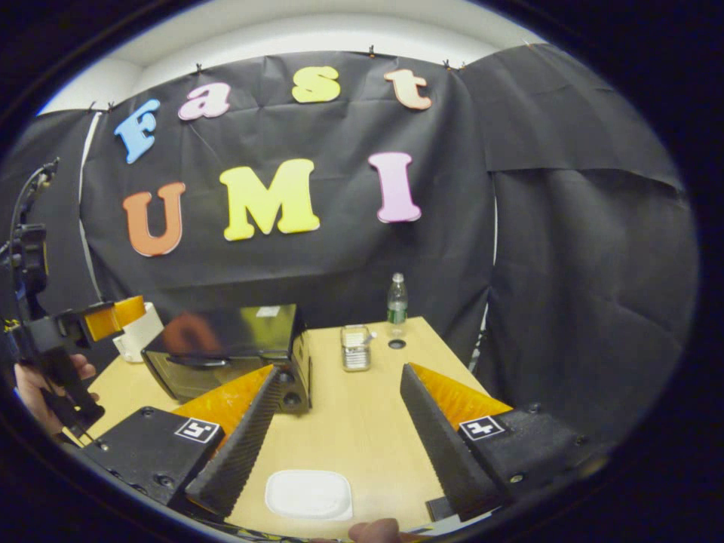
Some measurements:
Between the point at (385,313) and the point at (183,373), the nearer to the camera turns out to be the point at (183,373).
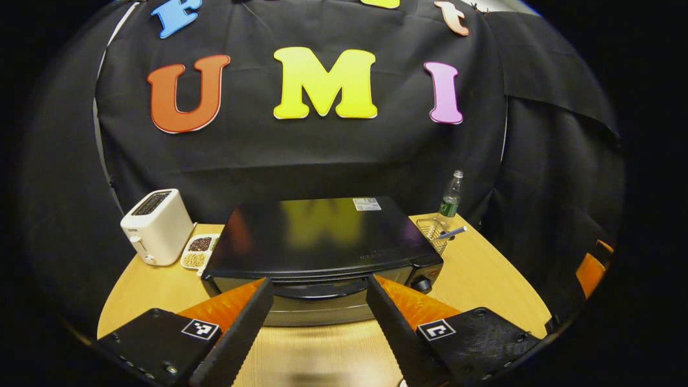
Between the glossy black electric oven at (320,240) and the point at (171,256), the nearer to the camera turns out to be the glossy black electric oven at (320,240).
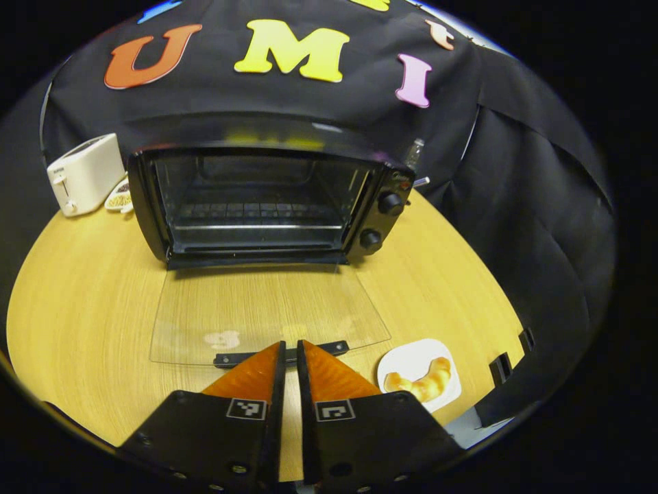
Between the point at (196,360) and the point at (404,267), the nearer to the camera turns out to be the point at (196,360).
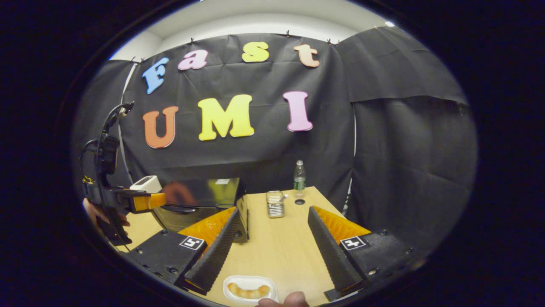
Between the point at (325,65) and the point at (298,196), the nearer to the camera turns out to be the point at (298,196).
